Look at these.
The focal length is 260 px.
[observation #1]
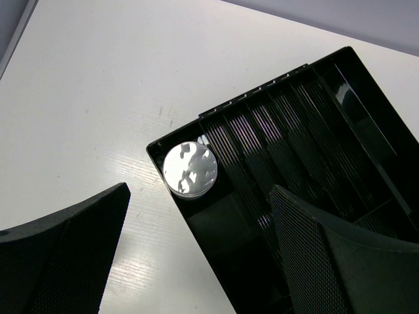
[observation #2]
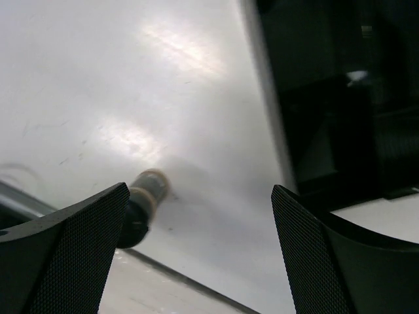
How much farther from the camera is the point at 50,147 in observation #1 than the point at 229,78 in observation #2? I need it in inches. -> 5.7 in
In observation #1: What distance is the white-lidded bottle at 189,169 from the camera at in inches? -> Roughly 10.5 in
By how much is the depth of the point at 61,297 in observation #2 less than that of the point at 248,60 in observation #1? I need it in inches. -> 15.0 in
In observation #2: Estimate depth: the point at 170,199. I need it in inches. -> Roughly 11.4 in
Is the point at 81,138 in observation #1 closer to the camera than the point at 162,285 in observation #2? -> No
